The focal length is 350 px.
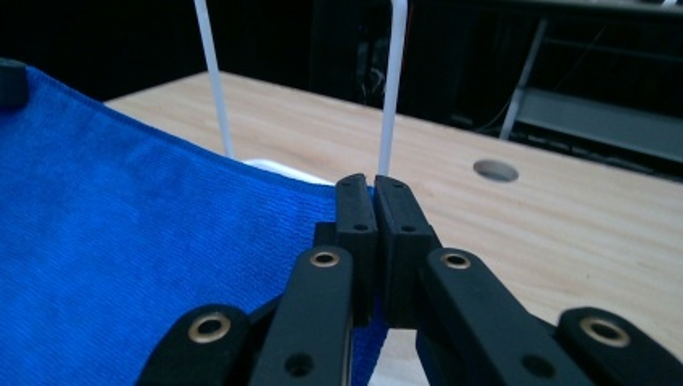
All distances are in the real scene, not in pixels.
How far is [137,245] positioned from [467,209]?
0.275 m

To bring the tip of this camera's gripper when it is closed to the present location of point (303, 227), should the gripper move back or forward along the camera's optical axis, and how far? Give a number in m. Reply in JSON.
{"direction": "forward", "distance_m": 0.022}

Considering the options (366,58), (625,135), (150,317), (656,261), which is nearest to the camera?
(150,317)

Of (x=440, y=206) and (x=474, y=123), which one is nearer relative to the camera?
(x=440, y=206)

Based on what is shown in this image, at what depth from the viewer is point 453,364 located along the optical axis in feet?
0.209

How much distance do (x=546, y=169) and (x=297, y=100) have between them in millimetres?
367

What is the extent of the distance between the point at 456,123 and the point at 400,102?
1.144ft

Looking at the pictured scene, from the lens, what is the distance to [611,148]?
1689 millimetres

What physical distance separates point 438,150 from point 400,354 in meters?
0.280

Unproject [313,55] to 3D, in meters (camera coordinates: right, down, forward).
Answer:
(-0.116, -0.577, 1.468)

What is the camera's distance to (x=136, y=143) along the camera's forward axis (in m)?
0.189

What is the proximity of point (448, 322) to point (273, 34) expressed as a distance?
1560 millimetres

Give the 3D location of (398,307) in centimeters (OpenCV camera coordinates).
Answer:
(1.3, 2.7, 8.1)

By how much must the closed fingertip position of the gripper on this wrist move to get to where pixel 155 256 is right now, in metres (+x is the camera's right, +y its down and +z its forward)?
(-0.095, 0.023, 0.050)

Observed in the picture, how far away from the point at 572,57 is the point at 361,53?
962 mm

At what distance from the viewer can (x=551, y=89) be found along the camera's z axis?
5.489 feet

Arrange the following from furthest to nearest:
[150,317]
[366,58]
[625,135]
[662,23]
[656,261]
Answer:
[366,58] → [625,135] → [662,23] → [656,261] → [150,317]

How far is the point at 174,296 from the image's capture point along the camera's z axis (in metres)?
0.153

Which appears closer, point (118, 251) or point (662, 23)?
point (118, 251)

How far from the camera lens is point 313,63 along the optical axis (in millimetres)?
1500

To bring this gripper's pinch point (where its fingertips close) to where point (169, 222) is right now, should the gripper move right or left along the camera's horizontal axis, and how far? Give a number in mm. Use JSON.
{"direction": "left", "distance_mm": 91}

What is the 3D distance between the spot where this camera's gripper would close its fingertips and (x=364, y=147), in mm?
330

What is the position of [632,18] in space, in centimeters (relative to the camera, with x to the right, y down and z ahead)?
(64.9, -38.9, 77.5)

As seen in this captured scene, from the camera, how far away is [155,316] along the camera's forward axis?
5.92 inches

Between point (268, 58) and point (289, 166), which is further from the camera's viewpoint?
point (268, 58)

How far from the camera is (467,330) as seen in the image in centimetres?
5.5

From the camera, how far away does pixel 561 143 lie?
1817 mm
